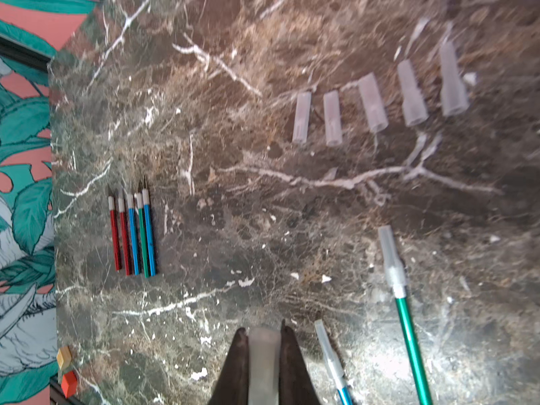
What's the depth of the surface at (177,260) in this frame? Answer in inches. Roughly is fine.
The depth of the surface at (177,260) is 12 in.
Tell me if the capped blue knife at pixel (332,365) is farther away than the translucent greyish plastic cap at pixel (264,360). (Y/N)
Y
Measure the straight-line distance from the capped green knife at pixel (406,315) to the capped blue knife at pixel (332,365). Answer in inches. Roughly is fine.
The vector from the capped green knife at pixel (406,315) to the capped blue knife at pixel (332,365) has a length of 3 in.
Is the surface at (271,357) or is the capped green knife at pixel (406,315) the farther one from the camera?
Depth comparison of the surface at (271,357) and the capped green knife at pixel (406,315): the farther is the capped green knife at pixel (406,315).
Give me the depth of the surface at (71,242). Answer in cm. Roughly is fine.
In camera coordinates, the surface at (71,242) has a depth of 46 cm.
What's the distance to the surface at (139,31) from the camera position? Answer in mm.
Seen from the camera, the surface at (139,31) lies at a depth of 343 mm.
